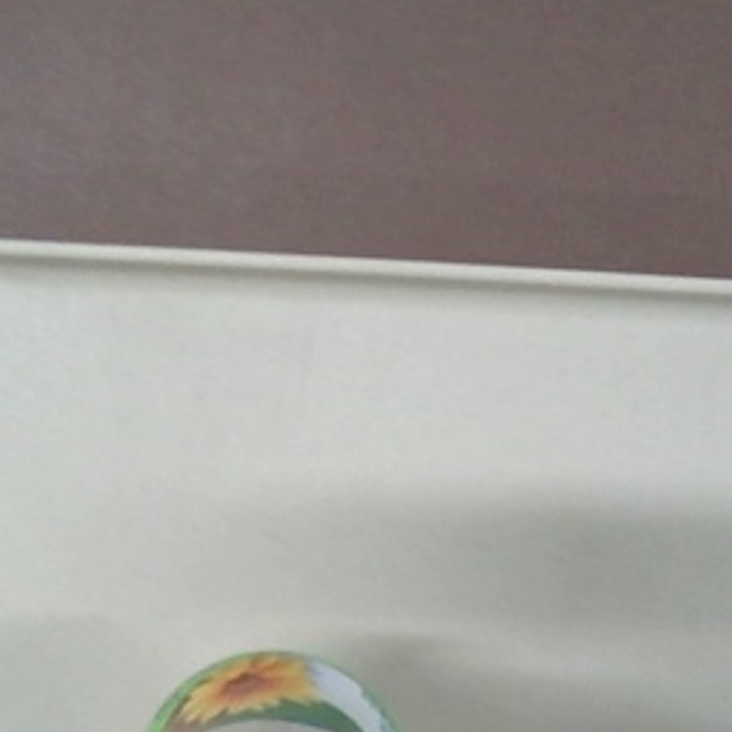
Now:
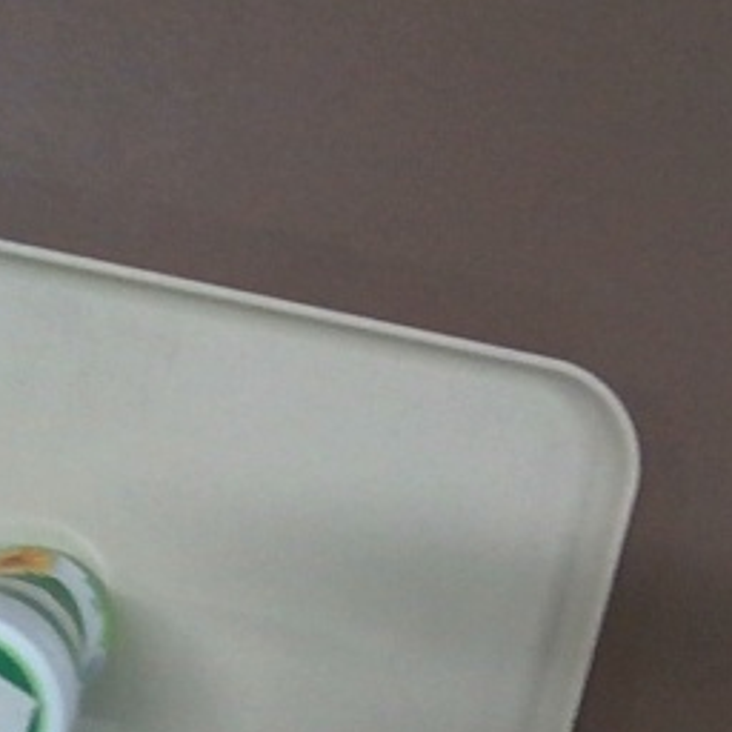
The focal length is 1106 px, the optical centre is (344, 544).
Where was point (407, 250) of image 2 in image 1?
[588, 174]
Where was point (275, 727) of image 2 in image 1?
out of view
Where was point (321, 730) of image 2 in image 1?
out of view
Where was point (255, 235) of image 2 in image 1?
[390, 188]
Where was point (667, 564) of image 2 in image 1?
out of view
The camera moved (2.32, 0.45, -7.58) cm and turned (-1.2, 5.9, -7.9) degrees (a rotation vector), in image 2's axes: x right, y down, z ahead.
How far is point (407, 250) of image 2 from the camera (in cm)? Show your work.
Same point in image 1: (588, 174)
Lens distortion: small
Corrected for the turn = (588, 174) rotated by (1.2, -5.9, 7.9) degrees = (522, 185)
Shift in x = 522 − 407 = 115 px
Pixels from centre = 522 − 344 = 178 px
Depth = (focal length × move right − pixels from centre × move ahead) / shift = (1106 × 2.32 − 178 × (-7.58)) / 115 = (2565.92 − (-1349.24)) / 115 = 3915.16 / 115 = 34.0 cm
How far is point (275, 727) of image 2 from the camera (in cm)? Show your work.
Same point in image 1: out of view, so can't triangulate
Depth by eye ≈ 36.4 cm
